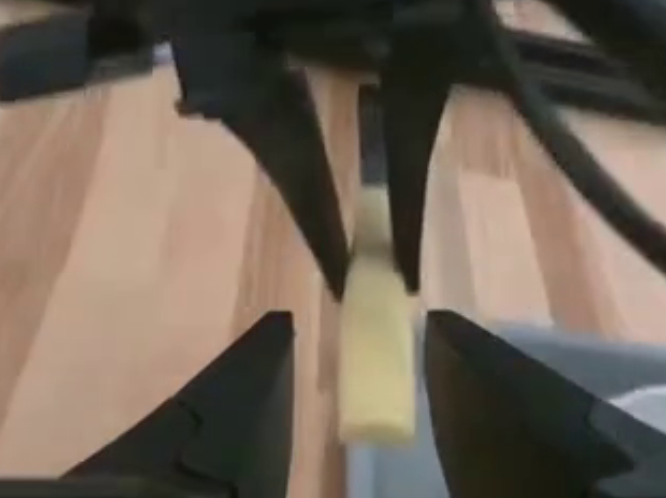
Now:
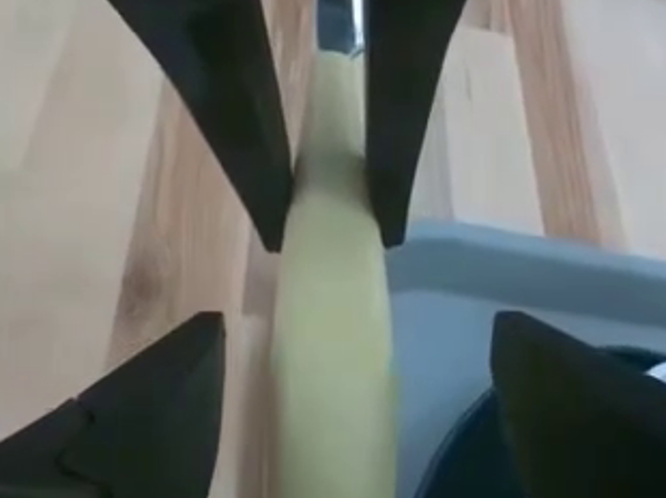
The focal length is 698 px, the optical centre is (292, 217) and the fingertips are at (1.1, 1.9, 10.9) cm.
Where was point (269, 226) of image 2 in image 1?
[335, 282]
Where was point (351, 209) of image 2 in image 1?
[385, 272]
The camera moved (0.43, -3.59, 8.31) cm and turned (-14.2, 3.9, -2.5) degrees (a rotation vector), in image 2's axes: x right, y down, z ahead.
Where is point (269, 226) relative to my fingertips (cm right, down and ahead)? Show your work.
In image 1: (335, 282)
Lens distortion: small
Corrected for the turn = (335, 282) rotated by (14.2, -3.9, 2.5) degrees = (288, 109)
Shift in y = 109 - 226 = -117 px
Pixels from centre = 109 - 217 = -108 px
Depth = (focal length × move down - pixels from centre × move ahead) / shift = (698 × (-3.59) - (-108) × 8.31) / (-117) = (-2505.82 - (-897.48)) / (-117) = -1608.34 / (-117) = 13.7 cm
Right of the camera = (x - centre x) × depth / focal length = (269 - 292) × 13.7 / 698 = -0.5 cm
Down from the camera = (y - centre y) × depth / focal length = (226 - 217) × 13.7 / 698 = 0.2 cm
Offset = (right, down, depth) - fingertips = (-0.5, 0.2, 13.7) - (1.1, 1.9, 10.9) = (-1.6, -1.7, 2.8) cm
Between the fingers? no
